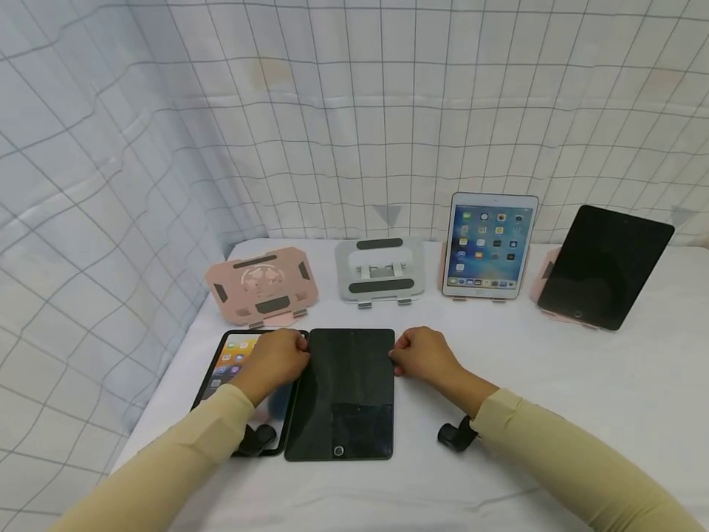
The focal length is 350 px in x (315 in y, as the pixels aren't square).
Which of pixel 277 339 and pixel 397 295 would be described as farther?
pixel 397 295

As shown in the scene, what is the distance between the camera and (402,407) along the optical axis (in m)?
0.474

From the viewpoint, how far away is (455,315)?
1.918ft

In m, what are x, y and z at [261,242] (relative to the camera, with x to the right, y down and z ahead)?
(-0.186, -0.052, 0.759)

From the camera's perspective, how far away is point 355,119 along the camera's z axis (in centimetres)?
55.5

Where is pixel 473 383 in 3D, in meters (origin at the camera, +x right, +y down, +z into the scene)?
(0.140, 0.153, 0.399)

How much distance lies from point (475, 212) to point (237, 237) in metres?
0.476

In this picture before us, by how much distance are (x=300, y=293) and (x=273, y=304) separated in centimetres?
4.6

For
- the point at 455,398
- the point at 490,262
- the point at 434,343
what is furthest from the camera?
the point at 490,262

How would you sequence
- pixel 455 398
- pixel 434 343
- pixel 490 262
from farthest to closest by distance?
pixel 490 262, pixel 434 343, pixel 455 398

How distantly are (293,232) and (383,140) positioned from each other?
28.0 centimetres

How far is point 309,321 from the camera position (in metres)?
0.598

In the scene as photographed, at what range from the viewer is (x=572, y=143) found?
1.803ft

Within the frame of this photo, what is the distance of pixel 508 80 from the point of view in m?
0.487

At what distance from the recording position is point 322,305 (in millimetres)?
621

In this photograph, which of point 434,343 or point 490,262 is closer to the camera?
point 434,343

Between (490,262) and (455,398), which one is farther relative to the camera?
(490,262)

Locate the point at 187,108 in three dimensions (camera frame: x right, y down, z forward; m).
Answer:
(-0.237, -0.252, 0.558)

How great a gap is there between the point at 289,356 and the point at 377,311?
0.618ft

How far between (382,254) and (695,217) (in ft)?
2.049

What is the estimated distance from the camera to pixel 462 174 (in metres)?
0.610

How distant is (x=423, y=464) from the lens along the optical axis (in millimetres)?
431

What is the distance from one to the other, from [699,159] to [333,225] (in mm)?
670
